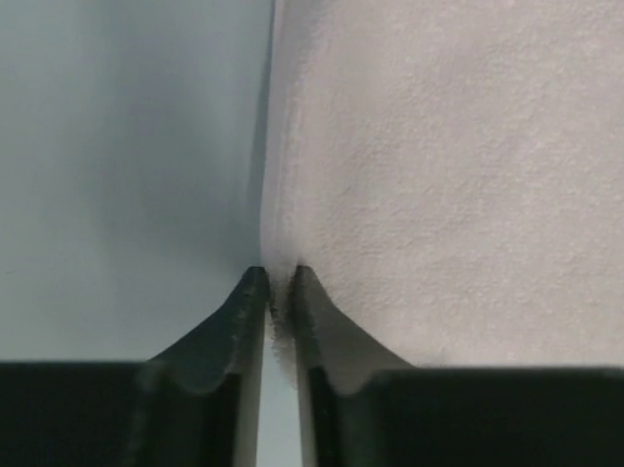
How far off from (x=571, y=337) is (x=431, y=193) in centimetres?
7.1

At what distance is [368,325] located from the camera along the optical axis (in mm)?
157

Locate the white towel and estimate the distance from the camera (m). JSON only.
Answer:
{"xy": [482, 141], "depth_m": 0.145}

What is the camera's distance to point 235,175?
142 millimetres

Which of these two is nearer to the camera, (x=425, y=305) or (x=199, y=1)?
(x=199, y=1)

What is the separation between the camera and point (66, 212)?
0.455ft

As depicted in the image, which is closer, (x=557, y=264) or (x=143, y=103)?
(x=143, y=103)

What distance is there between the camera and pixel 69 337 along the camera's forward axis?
14.9 centimetres

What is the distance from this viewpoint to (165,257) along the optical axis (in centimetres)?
14.6

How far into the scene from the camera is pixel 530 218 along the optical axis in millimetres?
155

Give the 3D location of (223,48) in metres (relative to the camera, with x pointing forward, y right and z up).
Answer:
(0.132, -0.024, 0.049)

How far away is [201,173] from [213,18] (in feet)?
0.136

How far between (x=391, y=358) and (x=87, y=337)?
102 mm

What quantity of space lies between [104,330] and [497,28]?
5.51 inches

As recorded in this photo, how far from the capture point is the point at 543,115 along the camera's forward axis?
5.68 inches

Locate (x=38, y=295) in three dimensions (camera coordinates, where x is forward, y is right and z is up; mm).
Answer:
(144, -80, -18)

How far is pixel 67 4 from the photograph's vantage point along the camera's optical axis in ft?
0.407
